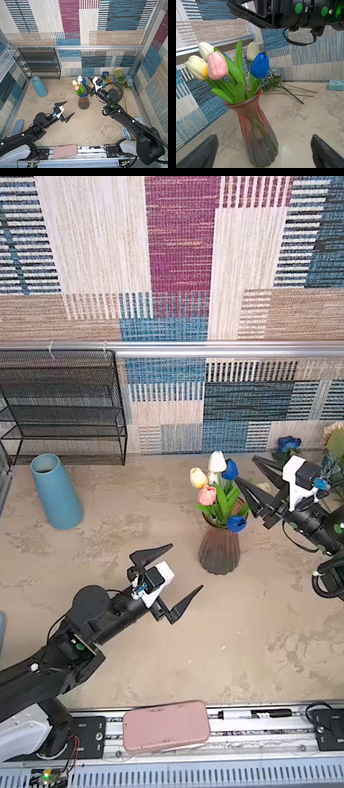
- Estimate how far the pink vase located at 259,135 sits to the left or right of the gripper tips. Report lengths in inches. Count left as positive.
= 0.4
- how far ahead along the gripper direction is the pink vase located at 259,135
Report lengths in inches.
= 4.3
